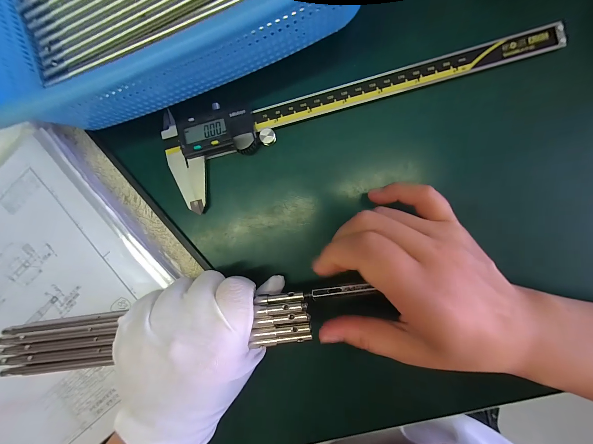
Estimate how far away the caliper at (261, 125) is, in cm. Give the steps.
Opposite edges: (161, 137), (565, 43)
Physical size ≈ 29.9 cm
Size in pixels = sqrt((565 - 161)^2 + (137 - 43)^2) = 415 px
Focal length ≈ 250 px
Depth = focal length * physical size / size in pixels = 250 * 29.9 / 415 = 18.0 cm
